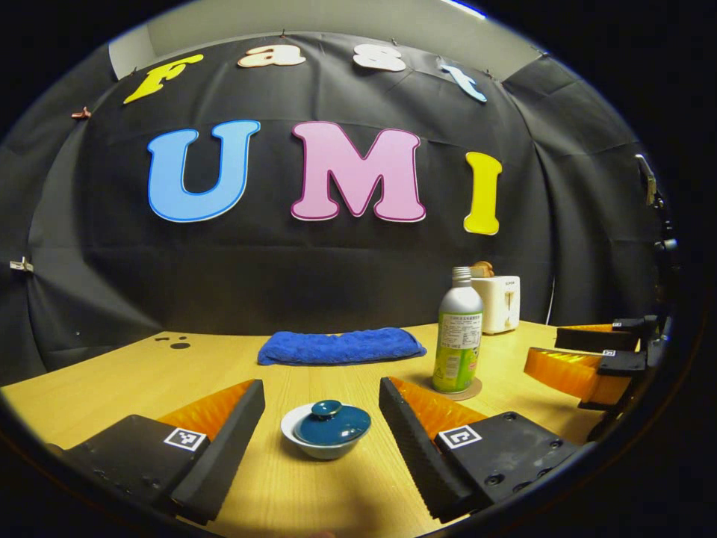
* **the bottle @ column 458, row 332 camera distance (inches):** 11.2
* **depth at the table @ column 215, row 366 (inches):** 15.6
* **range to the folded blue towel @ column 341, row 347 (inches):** 19.9
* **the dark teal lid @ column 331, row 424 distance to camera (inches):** 6.2
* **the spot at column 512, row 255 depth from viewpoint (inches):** 29.3
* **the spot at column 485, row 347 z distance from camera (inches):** 19.3
